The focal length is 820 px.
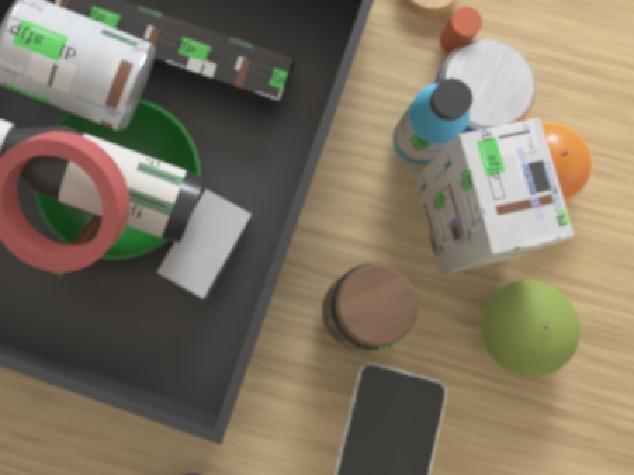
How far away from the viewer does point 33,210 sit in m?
0.690

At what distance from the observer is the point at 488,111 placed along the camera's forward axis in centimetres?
70.5

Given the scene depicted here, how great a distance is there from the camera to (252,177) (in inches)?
27.99

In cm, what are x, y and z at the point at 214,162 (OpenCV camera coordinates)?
(-9.0, -6.6, 71.0)

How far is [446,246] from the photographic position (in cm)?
67.4

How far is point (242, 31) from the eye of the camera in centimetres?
72.8

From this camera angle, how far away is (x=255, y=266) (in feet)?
2.299

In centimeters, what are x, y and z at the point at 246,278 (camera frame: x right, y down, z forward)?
(-6.0, 3.5, 69.9)

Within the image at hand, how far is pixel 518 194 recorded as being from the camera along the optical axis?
573 millimetres

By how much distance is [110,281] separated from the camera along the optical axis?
0.688m
